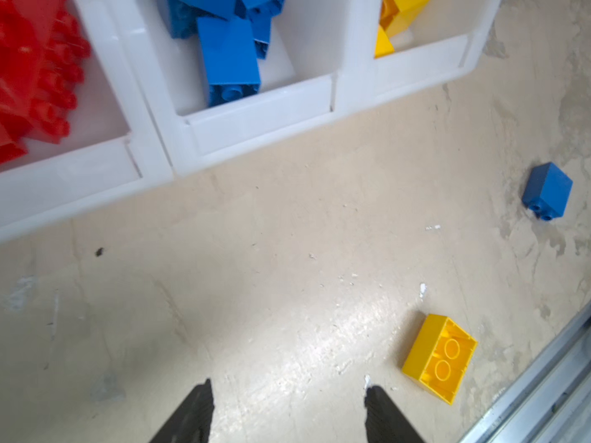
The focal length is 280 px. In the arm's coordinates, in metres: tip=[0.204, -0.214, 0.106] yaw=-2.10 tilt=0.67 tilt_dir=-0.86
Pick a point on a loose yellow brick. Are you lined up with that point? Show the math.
Loose yellow brick: pixel (439, 358)
Where the gripper would land if lowered vertically: (253, 350)
Error right in the picture ≈ 0.127 m
Error up in the picture ≈ -0.008 m
Picture right, in the arm's axes = (cos(yaw), sin(yaw)) = (cos(-2.10), sin(-2.10)) = (-0.505, -0.863)
Picture up, in the arm's axes = (-sin(yaw), cos(yaw)) = (0.863, -0.505)
Move = error right × picture right + error up × picture up = 0.127 × (-0.505, -0.863) + (-0.008) × (0.863, -0.505) = (-0.071, -0.106) m
Goal = tip + move = (0.204, -0.214) + (-0.071, -0.106) = (0.133, -0.320) m
Distance to move = √((-0.071)² + (-0.106)²) = 0.128 m
Lined up (within 0.02 m)? 0.128 ≥ 0.02, so no
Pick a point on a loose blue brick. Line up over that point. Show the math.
Loose blue brick: pixel (547, 191)
Where the gripper would land if lowered vertically: (253, 350)
Error right in the picture ≈ 0.257 m
Error up in the picture ≈ 0.117 m
Picture right, in the arm's axes = (cos(yaw), sin(yaw)) = (cos(-2.10), sin(-2.10)) = (-0.505, -0.863)
Picture up, in the arm's axes = (-sin(yaw), cos(yaw)) = (0.863, -0.505)
Move = error right × picture right + error up × picture up = 0.257 × (-0.505, -0.863) + 0.117 × (0.863, -0.505) = (-0.029, -0.281) m
Goal = tip + move = (0.204, -0.214) + (-0.029, -0.281) = (0.175, -0.495) m
Distance to move = √((-0.029)² + (-0.281)²) = 0.282 m
Lined up before the move (within 0.02 m)? 0.282 ≥ 0.02, so no
